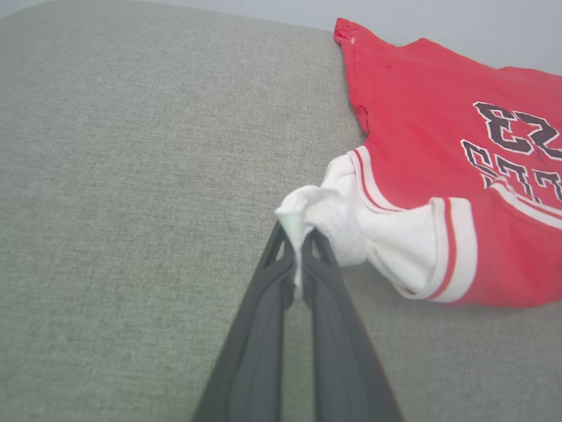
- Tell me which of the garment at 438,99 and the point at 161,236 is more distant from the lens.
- the garment at 438,99
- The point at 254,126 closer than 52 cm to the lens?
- yes
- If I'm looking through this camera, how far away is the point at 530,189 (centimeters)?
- approx. 21 cm
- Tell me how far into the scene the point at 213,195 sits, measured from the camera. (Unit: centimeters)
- approx. 18 cm
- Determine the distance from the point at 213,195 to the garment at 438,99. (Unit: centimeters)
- approx. 24 cm
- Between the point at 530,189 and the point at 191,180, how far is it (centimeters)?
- approx. 25 cm
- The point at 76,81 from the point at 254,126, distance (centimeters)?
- approx. 15 cm
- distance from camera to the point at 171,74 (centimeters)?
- approx. 25 cm
